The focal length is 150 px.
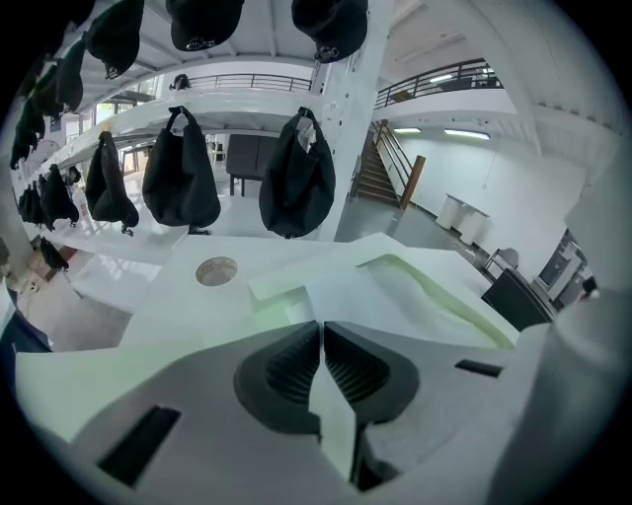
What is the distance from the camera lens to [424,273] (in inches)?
6.80

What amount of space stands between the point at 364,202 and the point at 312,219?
2748 mm

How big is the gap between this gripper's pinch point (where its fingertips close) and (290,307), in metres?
0.064

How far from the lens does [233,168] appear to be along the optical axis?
747 millimetres

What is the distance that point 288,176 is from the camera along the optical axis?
0.244 meters

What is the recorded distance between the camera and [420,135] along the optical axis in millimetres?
3062

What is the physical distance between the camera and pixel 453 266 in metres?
0.339

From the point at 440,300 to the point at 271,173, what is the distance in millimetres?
326

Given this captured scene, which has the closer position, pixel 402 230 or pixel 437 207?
pixel 402 230

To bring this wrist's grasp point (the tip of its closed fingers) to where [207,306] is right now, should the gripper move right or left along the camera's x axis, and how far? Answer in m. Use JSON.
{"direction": "left", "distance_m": 0.130}

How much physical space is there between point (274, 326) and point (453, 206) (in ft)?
12.975

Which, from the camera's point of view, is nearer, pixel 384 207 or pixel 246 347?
pixel 246 347

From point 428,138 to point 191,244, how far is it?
510.5 centimetres

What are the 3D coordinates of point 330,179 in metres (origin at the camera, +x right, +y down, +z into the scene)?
(0.023, -0.141, 0.277)

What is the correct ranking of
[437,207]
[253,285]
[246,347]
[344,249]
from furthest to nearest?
[437,207]
[344,249]
[253,285]
[246,347]

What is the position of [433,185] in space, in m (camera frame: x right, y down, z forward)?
(2.981, -1.685, 3.151)

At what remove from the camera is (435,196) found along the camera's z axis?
3.138 meters

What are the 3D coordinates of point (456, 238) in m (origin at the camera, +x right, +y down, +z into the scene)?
(2.907, -0.255, 2.473)

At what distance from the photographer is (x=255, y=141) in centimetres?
67.8

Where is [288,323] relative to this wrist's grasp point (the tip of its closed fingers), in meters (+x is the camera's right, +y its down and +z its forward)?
(-0.040, 0.024, 0.037)

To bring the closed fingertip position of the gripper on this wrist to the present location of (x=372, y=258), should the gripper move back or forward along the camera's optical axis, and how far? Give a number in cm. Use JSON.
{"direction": "forward", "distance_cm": 6.8}

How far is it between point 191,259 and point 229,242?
71 mm

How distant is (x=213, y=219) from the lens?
29.6 cm

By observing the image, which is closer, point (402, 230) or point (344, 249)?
point (344, 249)

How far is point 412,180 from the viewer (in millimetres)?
2680

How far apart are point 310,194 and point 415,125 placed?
16.454ft

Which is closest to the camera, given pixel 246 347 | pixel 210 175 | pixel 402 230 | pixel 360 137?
pixel 246 347
